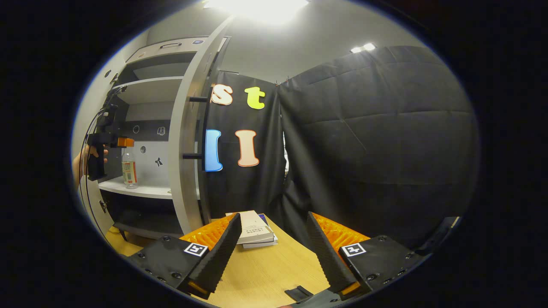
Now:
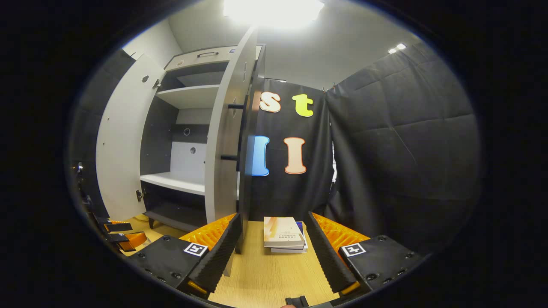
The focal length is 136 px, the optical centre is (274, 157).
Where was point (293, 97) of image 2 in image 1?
[246, 90]
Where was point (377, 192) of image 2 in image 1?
[332, 179]
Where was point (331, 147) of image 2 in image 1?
[282, 139]
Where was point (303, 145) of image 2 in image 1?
[255, 137]
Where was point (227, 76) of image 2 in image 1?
[193, 68]
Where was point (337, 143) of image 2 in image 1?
[288, 134]
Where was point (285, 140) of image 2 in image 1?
[236, 133]
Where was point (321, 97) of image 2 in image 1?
[273, 90]
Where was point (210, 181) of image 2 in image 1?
[177, 182]
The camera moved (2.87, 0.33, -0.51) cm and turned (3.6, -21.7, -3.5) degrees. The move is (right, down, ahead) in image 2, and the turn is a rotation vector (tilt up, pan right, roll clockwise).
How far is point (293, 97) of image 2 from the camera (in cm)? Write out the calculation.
Same point in image 1: (246, 90)
Lens distortion: too large to triangulate
Estimated depth ≈ 111.7 cm
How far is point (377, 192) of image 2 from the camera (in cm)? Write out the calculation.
Same point in image 1: (332, 179)
Lens distortion: too large to triangulate
Estimated depth ≈ 60.3 cm
